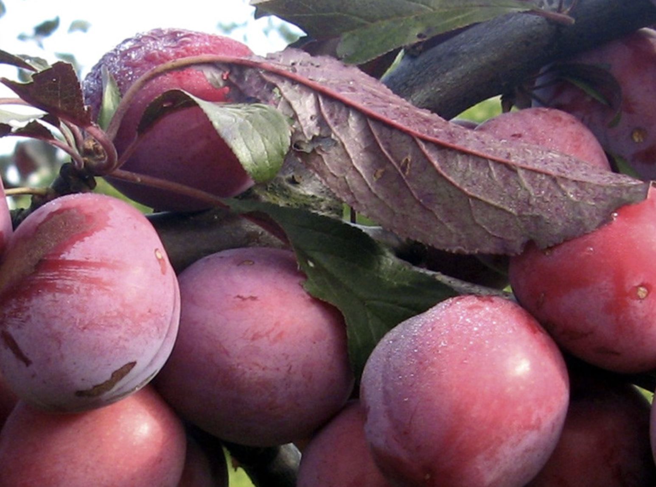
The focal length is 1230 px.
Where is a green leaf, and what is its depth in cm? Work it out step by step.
Position in the image: (354, 275)
Edges: (230, 200), (409, 317)
Span in the image = √((409 − 230)² + (317 − 200)²) = 214 px
Real span ≈ 4.7 cm
Depth = focal length × real span ÷ span in the image = 1230 × 4.7 ÷ 214 = 27.0 cm
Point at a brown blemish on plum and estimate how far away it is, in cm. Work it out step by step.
Position in the image: (107, 382)
Edges: (77, 396), (135, 364)
Span in the image = √((135 − 77)² + (396 − 364)²) = 66 px
Real span ≈ 1.3 cm
Depth = focal length × real span ÷ span in the image = 1230 × 1.3 ÷ 66 = 24.2 cm
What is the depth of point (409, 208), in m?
0.26
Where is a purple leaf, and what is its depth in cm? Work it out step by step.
Position in the image: (430, 164)
Edges: (230, 79), (598, 226)
Span in the image = √((598 − 230)² + (226 − 79)²) = 396 px
Real span ≈ 8.3 cm
Depth = focal length × real span ÷ span in the image = 1230 × 8.3 ÷ 396 = 25.8 cm
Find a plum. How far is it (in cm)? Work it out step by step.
Position in the image: (255, 349)
Edges: (222, 251), (289, 442)
Span in the image = √((289 − 222)² + (442 − 251)²) = 202 px
Real span ≈ 4.2 cm
Depth = focal length × real span ÷ span in the image = 1230 × 4.2 ÷ 202 = 25.6 cm
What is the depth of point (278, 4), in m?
0.29
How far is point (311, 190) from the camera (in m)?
0.30
